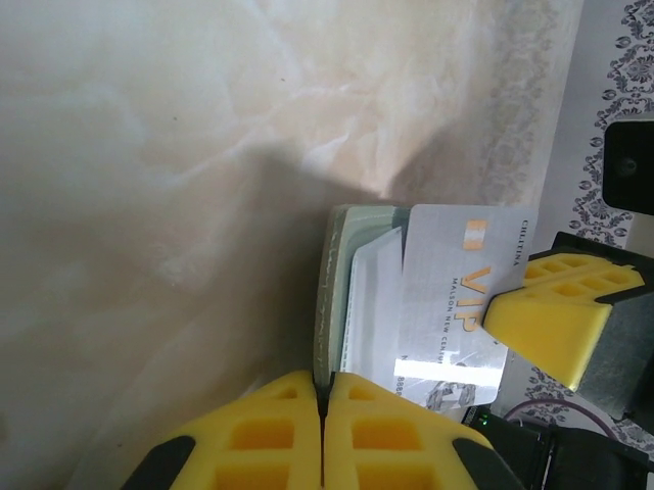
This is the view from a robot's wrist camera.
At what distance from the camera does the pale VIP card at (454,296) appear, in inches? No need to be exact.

6

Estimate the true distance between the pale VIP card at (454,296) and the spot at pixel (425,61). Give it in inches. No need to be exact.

3

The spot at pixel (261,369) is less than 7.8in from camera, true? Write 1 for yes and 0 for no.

1

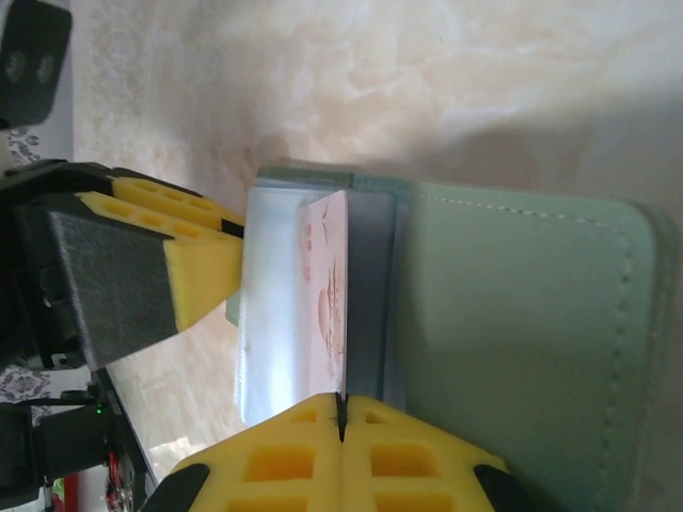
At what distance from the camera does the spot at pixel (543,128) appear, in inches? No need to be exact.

3

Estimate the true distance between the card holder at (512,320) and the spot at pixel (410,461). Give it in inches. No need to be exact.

1

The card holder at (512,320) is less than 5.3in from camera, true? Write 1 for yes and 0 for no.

1

